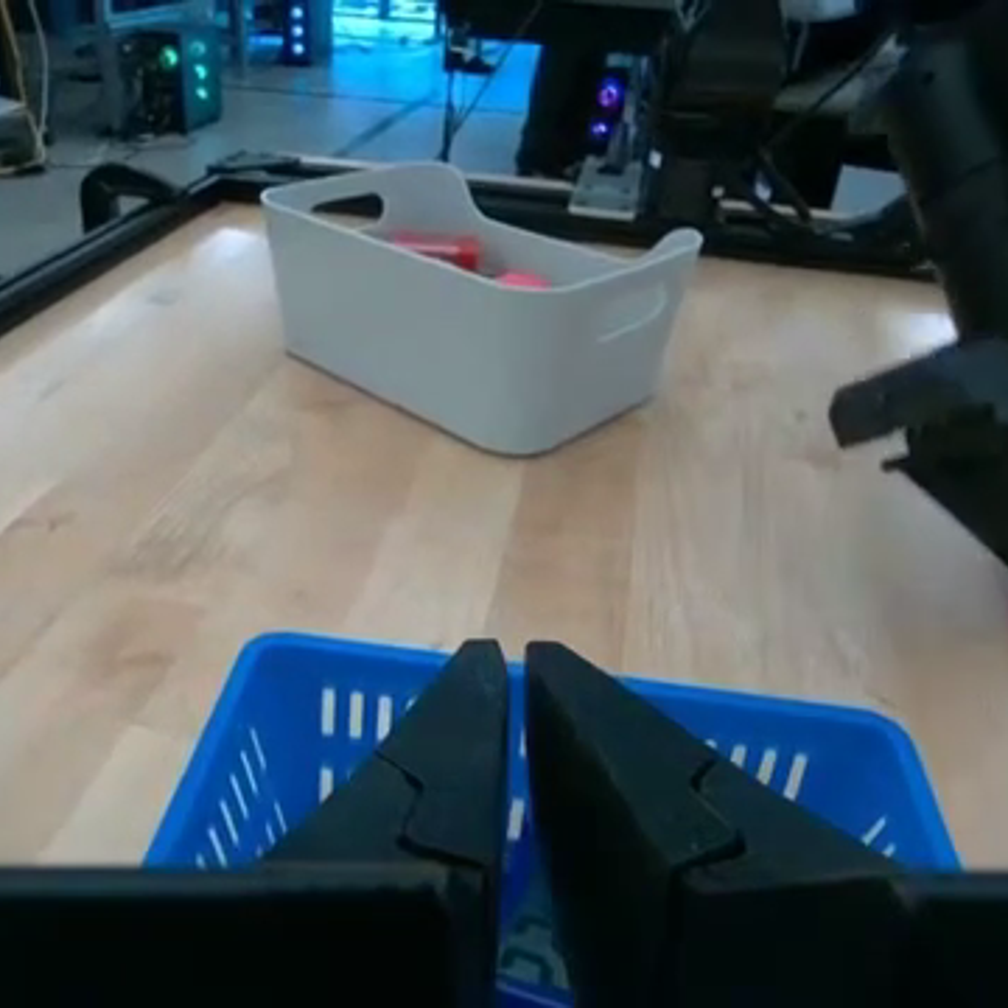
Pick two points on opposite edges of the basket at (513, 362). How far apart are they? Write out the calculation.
Physical span ≈ 19.9 cm
Edges: (274, 257), (661, 359)
Span in pixels = √((661 − 274)² + (359 − 257)²) = 400 px
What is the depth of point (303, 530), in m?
0.360
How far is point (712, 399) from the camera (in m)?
0.475
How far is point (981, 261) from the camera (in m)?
0.314
